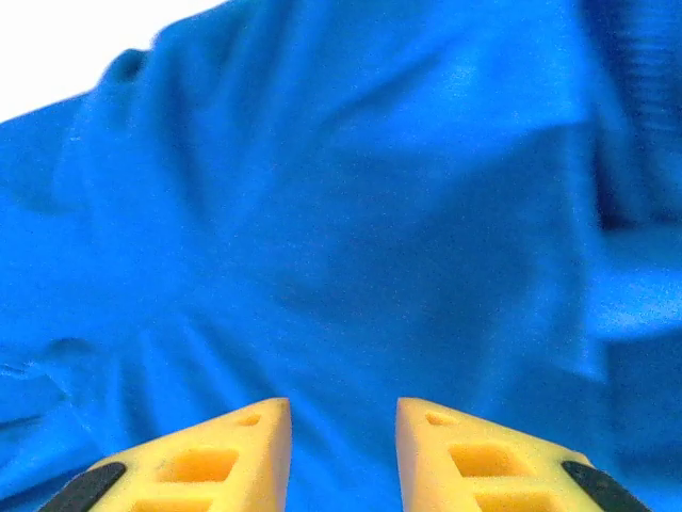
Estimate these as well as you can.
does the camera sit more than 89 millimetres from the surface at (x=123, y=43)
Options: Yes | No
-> Yes
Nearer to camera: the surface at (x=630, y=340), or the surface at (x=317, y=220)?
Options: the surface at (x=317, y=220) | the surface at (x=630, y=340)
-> the surface at (x=630, y=340)
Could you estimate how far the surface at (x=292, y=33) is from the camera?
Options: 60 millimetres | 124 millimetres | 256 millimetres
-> 124 millimetres
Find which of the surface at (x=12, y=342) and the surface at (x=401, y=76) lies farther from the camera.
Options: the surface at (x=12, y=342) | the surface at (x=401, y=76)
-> the surface at (x=12, y=342)
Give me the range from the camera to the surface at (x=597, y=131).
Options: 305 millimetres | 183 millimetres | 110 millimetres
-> 110 millimetres
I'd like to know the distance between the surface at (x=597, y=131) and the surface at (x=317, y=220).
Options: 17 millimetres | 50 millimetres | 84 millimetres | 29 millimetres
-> 84 millimetres
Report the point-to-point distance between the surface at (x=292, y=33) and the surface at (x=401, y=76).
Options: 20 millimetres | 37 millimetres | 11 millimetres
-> 37 millimetres
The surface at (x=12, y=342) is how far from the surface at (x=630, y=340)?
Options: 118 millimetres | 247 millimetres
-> 247 millimetres
